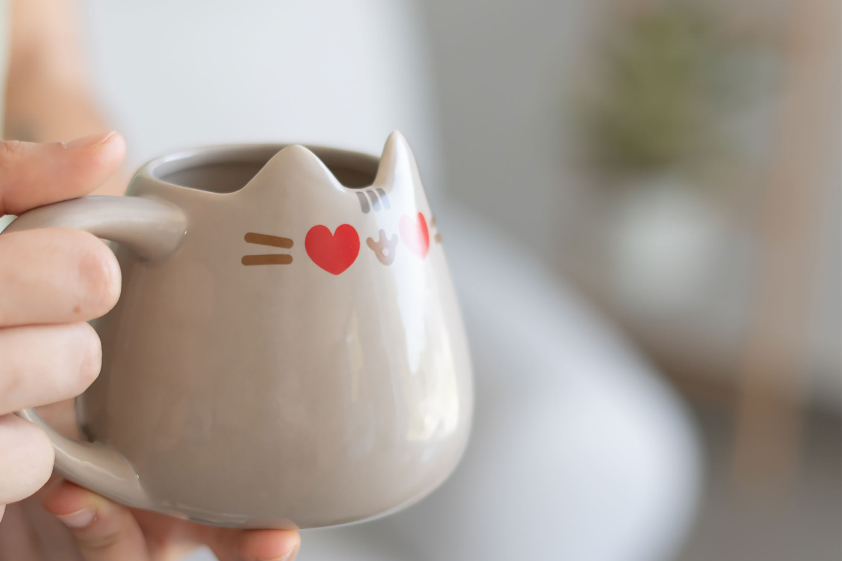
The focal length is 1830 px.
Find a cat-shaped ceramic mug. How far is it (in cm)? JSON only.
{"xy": [271, 339], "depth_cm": 51.9}
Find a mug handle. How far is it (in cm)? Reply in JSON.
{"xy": [145, 242], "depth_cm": 52.2}
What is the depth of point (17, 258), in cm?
47.0
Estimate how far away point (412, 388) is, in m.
0.538
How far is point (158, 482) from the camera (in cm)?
53.5
